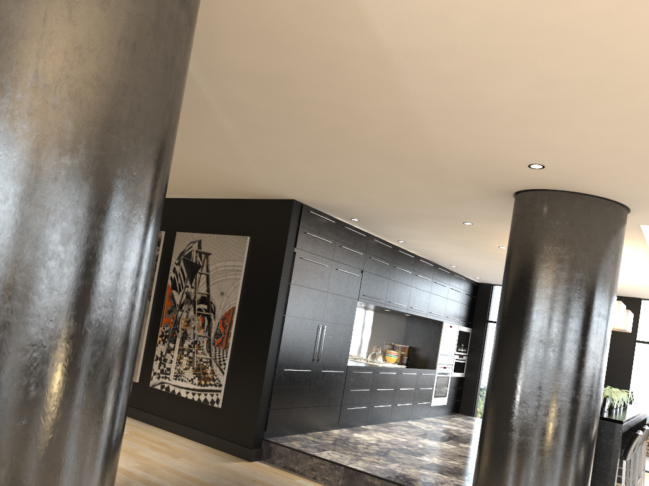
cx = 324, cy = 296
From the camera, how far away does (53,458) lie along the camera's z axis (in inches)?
41.1

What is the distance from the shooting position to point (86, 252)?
106cm

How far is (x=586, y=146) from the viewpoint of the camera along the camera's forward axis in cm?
315

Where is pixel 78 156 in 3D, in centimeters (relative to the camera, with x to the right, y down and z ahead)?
(-45, -26, 103)

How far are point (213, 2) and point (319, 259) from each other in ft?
13.5

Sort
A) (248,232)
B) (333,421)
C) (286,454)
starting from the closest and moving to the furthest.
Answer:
(286,454) < (248,232) < (333,421)

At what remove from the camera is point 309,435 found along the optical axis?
639 cm

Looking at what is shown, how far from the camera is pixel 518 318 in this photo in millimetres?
4068

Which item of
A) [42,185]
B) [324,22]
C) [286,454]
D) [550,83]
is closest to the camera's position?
[42,185]

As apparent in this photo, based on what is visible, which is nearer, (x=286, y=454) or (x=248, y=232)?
(x=286, y=454)

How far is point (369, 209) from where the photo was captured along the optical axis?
5713 millimetres

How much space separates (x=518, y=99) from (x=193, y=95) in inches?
72.9

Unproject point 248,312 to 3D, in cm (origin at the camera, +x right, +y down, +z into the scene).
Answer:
(-81, 17, 596)

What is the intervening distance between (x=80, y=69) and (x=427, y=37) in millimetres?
1654

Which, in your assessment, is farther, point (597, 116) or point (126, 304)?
point (597, 116)

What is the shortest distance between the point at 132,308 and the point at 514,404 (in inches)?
134

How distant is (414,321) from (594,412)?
5.67 metres

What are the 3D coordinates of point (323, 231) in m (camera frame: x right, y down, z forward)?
(-0.01, -0.73, 6.28)

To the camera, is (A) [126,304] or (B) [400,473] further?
(B) [400,473]

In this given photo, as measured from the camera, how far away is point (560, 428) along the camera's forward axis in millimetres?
3963

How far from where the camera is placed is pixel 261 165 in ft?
15.4

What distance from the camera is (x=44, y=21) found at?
991 millimetres

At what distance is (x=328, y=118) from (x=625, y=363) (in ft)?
25.7
